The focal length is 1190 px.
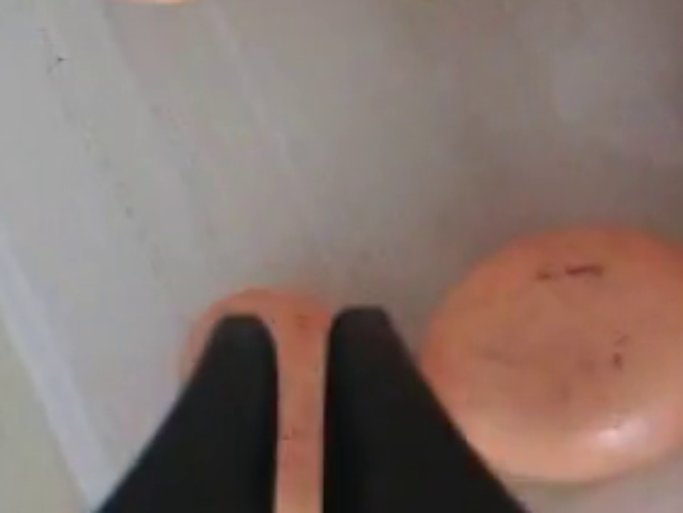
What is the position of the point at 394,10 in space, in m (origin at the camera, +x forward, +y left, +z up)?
(0.252, -0.012, 0.052)

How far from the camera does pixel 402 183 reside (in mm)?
256

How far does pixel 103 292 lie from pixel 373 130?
0.071 metres

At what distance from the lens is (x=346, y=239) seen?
26.0 centimetres

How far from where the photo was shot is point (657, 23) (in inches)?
9.59

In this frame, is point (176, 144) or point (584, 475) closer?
point (584, 475)

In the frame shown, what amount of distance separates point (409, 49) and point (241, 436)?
17.0 cm

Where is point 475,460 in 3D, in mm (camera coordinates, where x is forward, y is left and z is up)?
(93, -10, -15)

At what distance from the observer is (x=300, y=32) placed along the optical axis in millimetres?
256

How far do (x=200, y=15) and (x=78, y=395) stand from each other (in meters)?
0.090

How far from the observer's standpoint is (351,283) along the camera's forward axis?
0.261 m

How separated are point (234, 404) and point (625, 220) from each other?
168 millimetres

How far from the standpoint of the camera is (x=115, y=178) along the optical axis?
0.874 ft

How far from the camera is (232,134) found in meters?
0.261

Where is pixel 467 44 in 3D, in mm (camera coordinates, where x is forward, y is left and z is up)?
(250, -27, 44)

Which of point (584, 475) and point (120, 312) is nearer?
point (584, 475)

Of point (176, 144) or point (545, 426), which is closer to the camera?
point (545, 426)

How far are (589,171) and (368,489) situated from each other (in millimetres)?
174

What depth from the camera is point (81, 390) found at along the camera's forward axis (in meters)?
0.276

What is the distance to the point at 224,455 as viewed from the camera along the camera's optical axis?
0.092 meters

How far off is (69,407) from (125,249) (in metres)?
0.039
